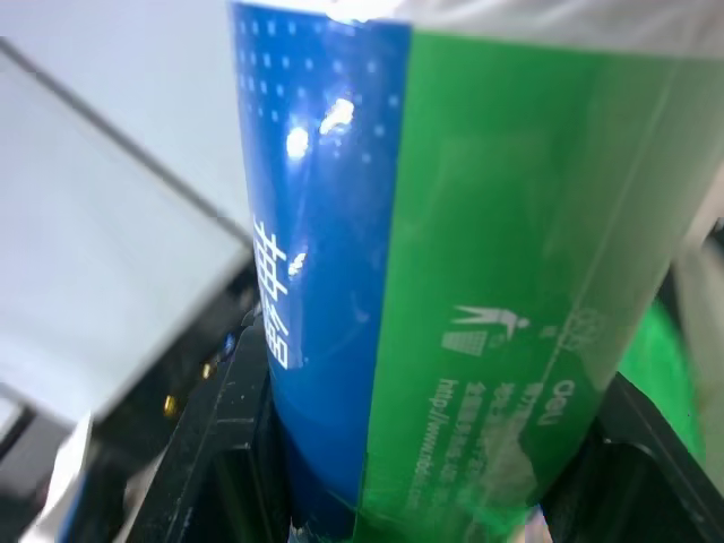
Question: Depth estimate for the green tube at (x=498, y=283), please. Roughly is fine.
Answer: Roughly 5 cm.

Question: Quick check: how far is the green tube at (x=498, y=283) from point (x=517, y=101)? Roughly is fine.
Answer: Roughly 2 cm.

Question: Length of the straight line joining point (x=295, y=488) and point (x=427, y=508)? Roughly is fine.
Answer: Roughly 2 cm.

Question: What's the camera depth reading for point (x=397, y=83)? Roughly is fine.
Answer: Roughly 4 cm.

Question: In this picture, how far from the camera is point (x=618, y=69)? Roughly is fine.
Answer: Roughly 4 cm.

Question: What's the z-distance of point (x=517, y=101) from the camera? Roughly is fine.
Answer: Roughly 4 cm.

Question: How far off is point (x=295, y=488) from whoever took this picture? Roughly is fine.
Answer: Roughly 7 cm.

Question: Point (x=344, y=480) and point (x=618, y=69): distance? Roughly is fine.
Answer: Roughly 6 cm.

